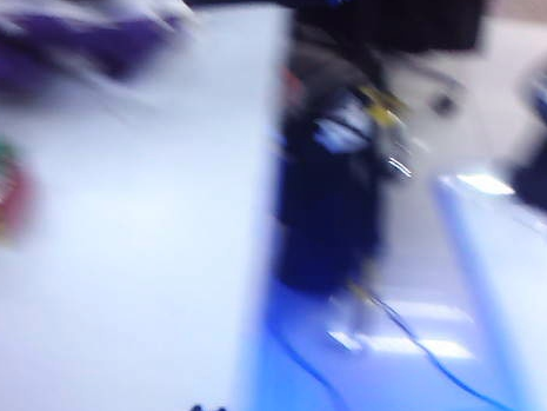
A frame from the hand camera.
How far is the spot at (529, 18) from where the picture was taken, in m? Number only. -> 2.32
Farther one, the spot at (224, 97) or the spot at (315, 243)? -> spot at (315, 243)
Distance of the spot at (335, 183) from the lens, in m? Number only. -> 1.10
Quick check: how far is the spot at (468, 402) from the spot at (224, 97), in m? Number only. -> 1.02
